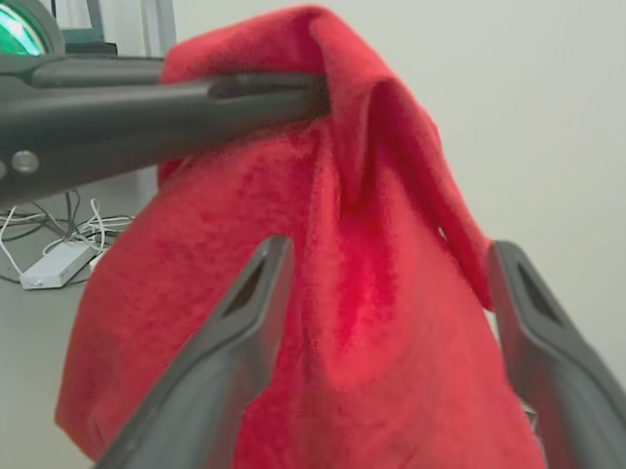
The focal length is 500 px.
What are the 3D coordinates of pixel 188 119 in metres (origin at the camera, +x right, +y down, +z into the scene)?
(-0.025, -0.024, 0.107)

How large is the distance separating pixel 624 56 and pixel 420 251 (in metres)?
0.510

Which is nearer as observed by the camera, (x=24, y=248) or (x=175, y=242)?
(x=175, y=242)

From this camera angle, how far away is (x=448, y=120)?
597 mm

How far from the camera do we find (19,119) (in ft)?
0.336

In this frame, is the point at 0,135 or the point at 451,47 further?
the point at 451,47

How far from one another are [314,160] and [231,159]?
0.062 feet

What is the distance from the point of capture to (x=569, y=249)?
0.571 meters

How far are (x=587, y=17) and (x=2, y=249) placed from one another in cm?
145.0

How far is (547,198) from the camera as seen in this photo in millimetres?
564

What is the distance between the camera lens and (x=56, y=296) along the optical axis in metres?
1.199

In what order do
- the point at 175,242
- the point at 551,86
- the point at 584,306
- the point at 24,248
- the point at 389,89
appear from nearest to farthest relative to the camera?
the point at 389,89 → the point at 175,242 → the point at 551,86 → the point at 584,306 → the point at 24,248

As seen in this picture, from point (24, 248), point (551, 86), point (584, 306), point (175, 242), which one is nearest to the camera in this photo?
point (175, 242)

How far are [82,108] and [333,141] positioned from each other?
0.161 feet

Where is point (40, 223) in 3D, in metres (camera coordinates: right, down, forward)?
(-0.771, -0.033, 1.545)

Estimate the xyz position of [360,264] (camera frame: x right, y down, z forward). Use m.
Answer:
(0.010, 0.006, 0.103)

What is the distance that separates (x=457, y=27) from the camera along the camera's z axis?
1.816 feet

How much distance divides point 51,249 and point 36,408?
1.917 ft

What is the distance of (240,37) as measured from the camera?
10.8cm

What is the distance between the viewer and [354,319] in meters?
0.098

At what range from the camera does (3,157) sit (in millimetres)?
105

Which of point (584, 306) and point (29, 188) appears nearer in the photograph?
point (29, 188)

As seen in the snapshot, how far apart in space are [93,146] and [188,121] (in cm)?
1.9
